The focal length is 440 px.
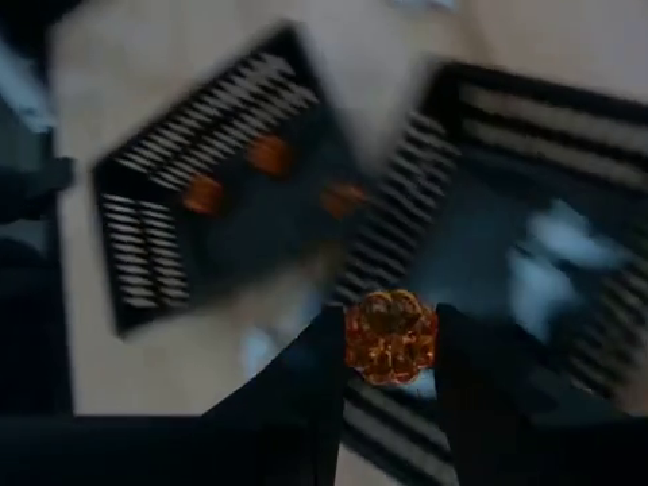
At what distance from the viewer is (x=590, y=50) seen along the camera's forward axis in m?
0.211

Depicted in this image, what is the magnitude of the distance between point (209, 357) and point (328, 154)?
0.144 metres

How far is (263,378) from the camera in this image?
0.221 feet

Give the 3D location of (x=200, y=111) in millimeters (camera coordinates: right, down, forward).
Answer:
(-72, -78, 263)

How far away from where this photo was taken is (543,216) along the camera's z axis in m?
0.202

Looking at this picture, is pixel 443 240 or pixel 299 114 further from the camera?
pixel 299 114

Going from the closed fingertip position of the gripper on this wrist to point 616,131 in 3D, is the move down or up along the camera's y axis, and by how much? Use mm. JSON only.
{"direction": "up", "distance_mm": 62}

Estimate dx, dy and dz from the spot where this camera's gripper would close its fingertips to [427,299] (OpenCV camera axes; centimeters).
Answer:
(3.6, 0.9, 11.1)

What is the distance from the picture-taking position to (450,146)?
0.721ft

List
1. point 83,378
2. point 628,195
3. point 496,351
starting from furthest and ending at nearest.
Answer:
point 83,378
point 628,195
point 496,351

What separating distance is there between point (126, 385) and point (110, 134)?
0.647 ft

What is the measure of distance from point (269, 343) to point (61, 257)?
0.207 m

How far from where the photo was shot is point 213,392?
268 millimetres

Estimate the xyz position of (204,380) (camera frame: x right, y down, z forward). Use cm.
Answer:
(-7.3, 8.4, 27.3)

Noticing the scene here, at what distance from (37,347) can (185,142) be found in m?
0.201

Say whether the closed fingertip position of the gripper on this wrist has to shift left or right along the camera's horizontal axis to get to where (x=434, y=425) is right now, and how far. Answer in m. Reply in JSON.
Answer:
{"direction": "right", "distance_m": 0.033}

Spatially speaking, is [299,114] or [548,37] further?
[299,114]

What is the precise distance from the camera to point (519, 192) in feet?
0.691

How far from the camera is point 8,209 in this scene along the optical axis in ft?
1.235

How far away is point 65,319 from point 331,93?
10.19 inches

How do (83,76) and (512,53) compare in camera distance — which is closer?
(512,53)

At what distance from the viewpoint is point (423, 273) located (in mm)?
223

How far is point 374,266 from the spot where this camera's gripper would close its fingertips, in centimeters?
11.0

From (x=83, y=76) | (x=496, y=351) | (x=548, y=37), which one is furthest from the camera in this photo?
(x=83, y=76)

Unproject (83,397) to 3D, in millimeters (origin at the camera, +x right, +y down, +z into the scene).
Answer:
(-170, 109, 317)

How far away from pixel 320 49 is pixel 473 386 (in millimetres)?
258

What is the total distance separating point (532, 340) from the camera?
19.3 centimetres
